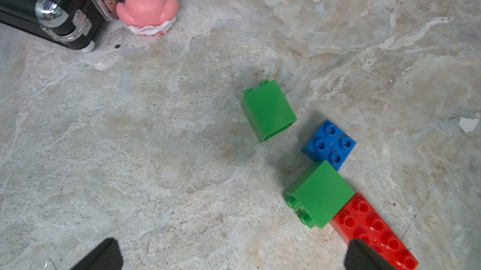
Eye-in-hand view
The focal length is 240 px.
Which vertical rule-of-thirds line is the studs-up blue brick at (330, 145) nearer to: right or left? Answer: right
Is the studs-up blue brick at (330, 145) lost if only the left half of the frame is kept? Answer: yes
